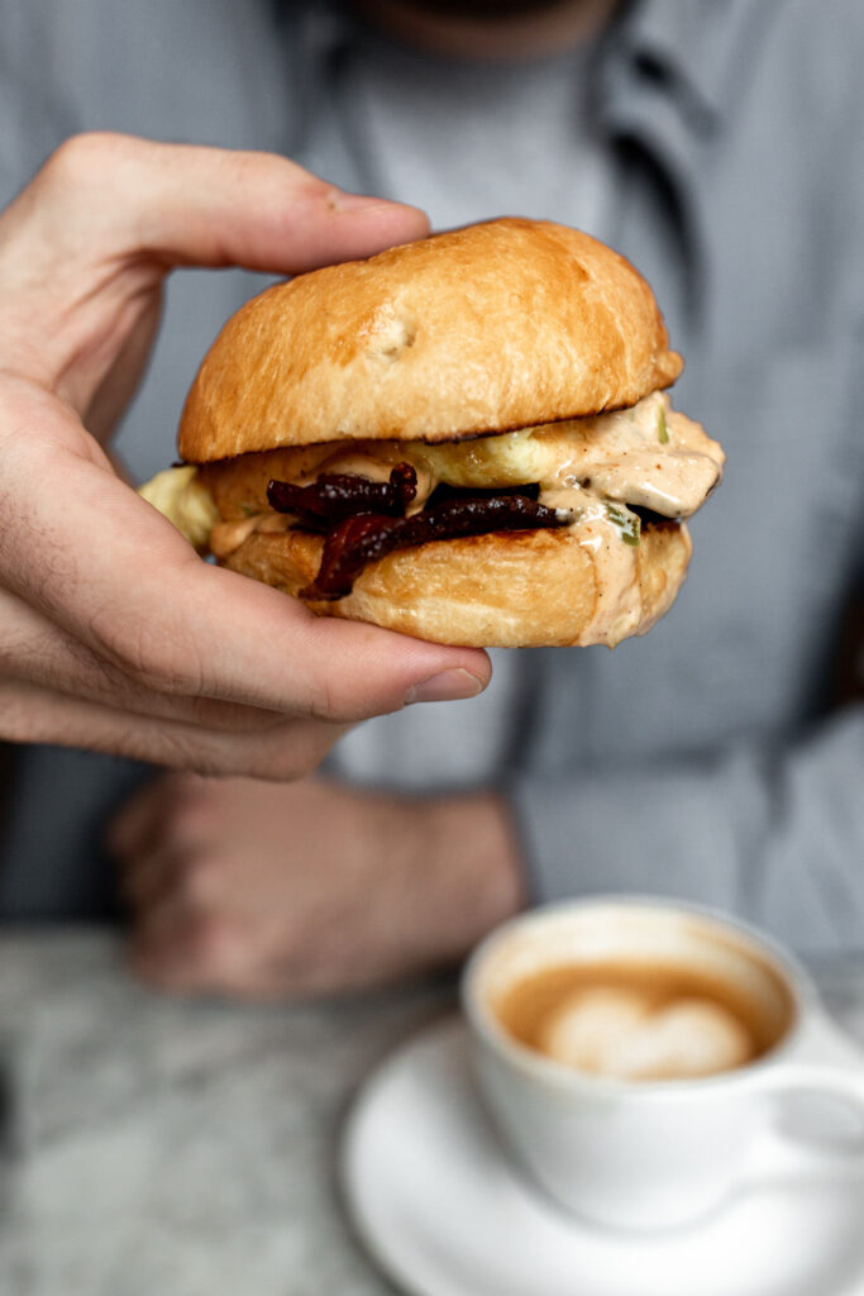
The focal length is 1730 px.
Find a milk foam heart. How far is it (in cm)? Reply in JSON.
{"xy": [644, 1035], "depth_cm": 42.2}
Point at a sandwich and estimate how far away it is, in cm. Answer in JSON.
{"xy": [449, 441], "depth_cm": 31.3}
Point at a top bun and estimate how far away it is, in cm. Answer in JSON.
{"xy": [432, 343], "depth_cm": 31.1}
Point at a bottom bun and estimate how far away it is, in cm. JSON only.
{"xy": [493, 585], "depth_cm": 32.1}
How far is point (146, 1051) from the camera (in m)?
0.49
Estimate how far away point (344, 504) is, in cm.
32.2
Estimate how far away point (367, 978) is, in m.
0.55
